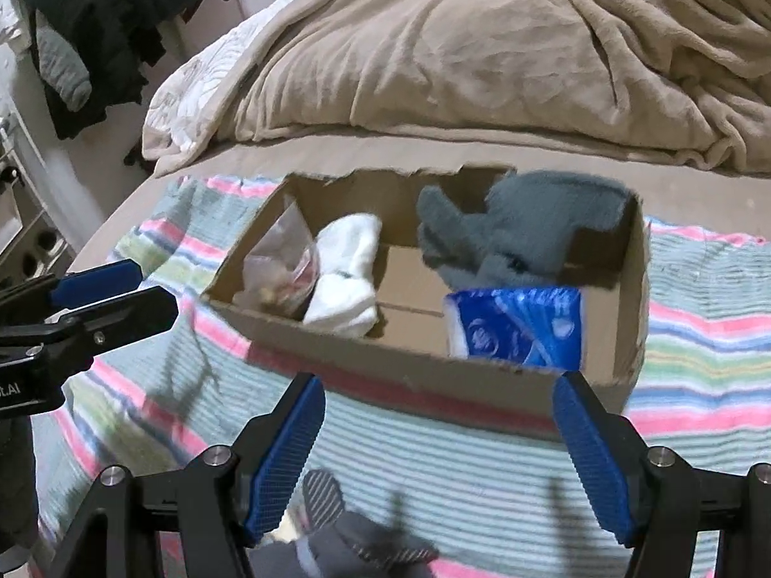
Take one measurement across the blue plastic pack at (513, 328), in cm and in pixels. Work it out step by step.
Actual span: about 6.9 cm
Endpoints: (448, 328), (582, 328)
Span in the image = 582 - 448 = 134 px
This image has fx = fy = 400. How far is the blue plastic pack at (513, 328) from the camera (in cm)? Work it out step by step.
Depth = focal length * actual span / span in the image = 400 * 6.9 / 134 = 20.6 cm
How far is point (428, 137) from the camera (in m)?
0.472
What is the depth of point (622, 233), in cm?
22.2
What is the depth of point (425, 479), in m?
0.189
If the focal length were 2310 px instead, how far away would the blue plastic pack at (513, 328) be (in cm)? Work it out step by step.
Depth = focal length * actual span / span in the image = 2310 * 6.9 / 134 = 118.9 cm
